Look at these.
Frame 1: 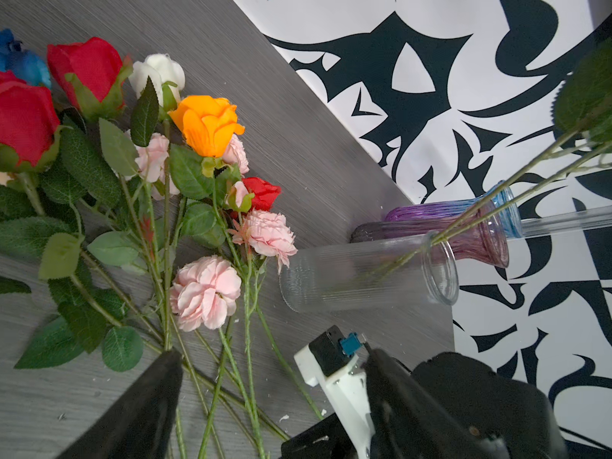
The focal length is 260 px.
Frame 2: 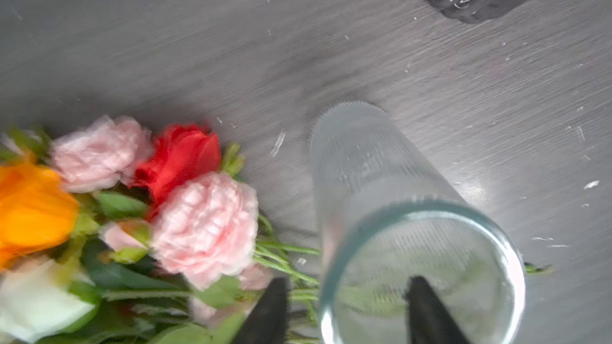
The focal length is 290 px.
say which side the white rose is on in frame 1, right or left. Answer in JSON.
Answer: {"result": "left"}
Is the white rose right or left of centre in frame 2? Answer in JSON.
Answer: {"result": "left"}
